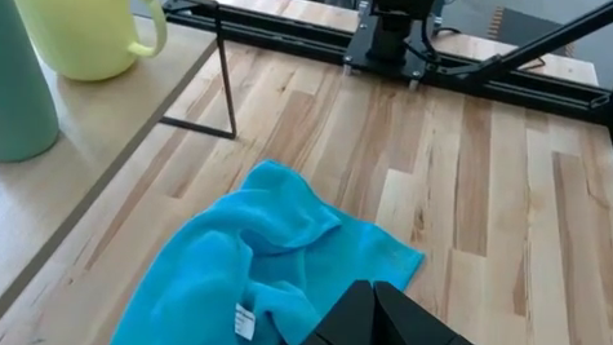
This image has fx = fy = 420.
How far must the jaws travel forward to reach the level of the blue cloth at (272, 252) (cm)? 29.3
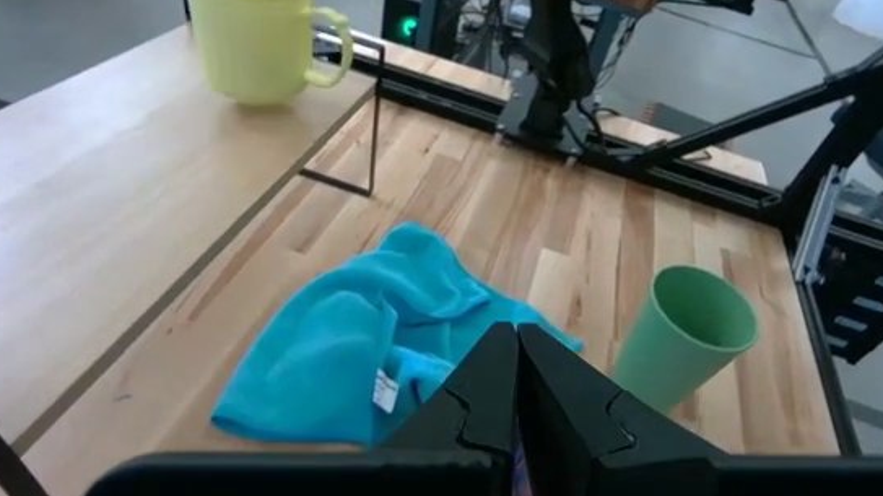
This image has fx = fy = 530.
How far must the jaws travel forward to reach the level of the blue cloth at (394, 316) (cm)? 27.8
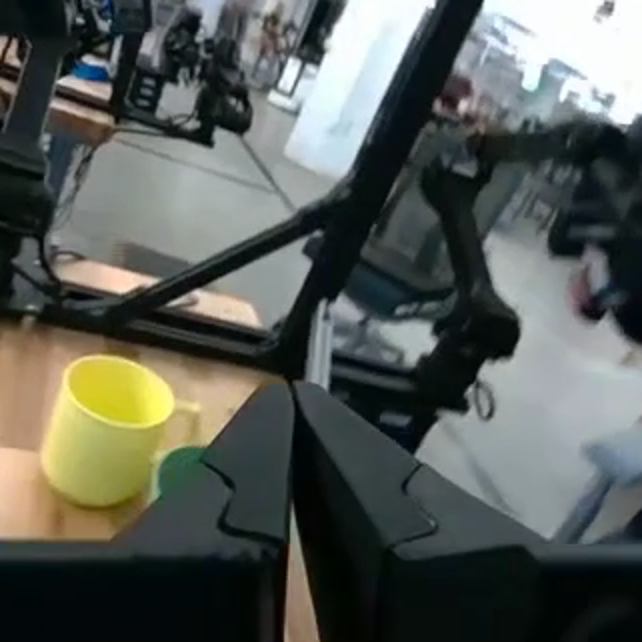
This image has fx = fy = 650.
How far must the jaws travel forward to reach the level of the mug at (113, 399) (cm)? 37.9
